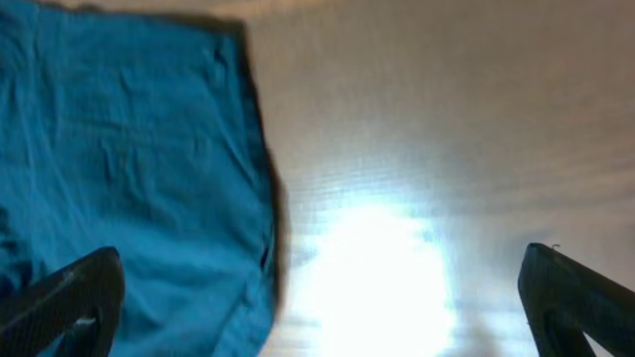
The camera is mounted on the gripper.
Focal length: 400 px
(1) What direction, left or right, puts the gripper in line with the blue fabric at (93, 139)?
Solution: left
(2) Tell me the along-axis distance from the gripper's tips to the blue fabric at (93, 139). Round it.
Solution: 0.26 m
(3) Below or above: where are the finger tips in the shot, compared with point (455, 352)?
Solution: above
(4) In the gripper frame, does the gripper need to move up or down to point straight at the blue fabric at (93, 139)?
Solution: down
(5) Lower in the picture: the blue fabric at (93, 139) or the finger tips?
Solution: the finger tips
